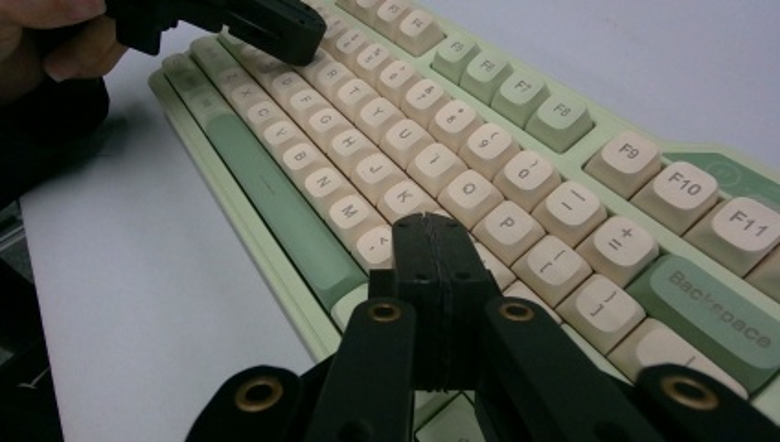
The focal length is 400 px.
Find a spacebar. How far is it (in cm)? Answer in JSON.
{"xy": [328, 269], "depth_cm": 14.0}
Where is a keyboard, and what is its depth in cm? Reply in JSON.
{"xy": [620, 221], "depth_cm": 12.3}
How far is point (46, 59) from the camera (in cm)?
18.5
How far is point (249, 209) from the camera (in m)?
0.166
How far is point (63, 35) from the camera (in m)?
0.186
